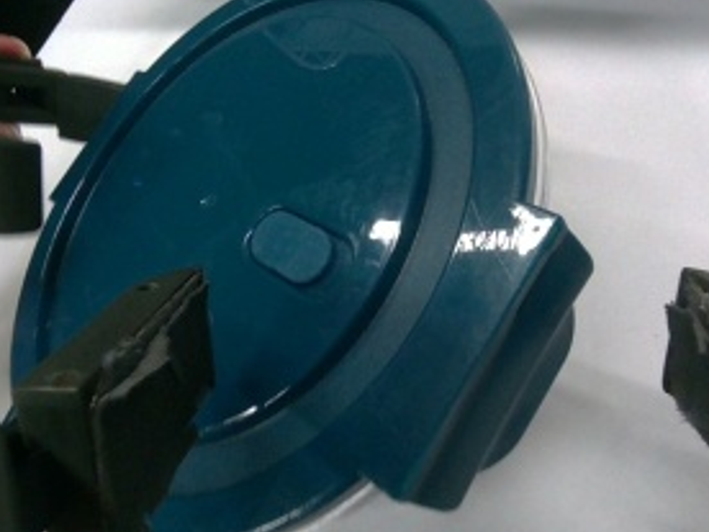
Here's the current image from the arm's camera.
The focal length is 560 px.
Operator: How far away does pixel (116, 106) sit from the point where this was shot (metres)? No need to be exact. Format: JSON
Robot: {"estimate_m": 0.17}
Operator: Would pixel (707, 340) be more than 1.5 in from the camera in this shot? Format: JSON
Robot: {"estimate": true}
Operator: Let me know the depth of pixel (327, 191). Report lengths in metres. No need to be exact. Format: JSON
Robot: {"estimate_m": 0.11}
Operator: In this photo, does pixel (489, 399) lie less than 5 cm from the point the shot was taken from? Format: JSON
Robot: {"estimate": false}
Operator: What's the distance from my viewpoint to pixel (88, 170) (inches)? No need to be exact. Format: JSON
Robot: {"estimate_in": 6}
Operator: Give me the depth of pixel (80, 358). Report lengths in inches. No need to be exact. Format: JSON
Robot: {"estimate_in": 3}
